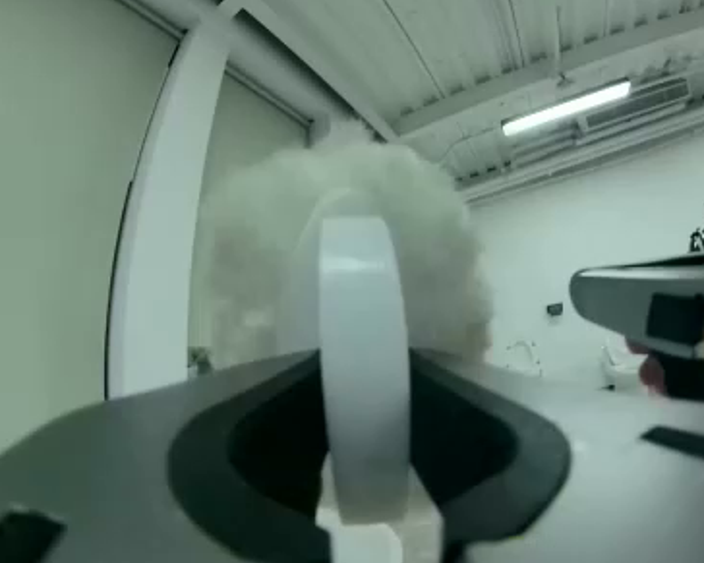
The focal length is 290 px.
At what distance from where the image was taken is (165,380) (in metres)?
0.807

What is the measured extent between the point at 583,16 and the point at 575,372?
3271 millimetres

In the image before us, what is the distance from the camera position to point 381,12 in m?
1.238

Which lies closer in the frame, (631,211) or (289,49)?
(289,49)

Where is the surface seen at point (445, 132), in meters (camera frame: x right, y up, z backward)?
(0.916, 1.417, -2.465)

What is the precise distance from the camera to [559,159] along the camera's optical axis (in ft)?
7.974

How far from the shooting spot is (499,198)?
3175 millimetres

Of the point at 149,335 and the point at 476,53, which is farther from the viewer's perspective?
the point at 476,53

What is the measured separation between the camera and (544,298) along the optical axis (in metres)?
2.876

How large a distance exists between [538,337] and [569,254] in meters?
0.973

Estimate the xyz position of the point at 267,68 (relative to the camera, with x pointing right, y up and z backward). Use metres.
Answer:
(-0.510, 1.193, -1.346)

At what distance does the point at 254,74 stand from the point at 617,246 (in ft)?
12.189

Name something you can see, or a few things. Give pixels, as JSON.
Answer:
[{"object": "duster", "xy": [443, 244]}]

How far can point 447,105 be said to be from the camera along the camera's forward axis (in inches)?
79.45

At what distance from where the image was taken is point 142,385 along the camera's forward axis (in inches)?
29.01

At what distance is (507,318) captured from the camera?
3091 millimetres

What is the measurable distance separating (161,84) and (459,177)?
10.996 feet

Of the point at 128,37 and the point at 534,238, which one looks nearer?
the point at 128,37
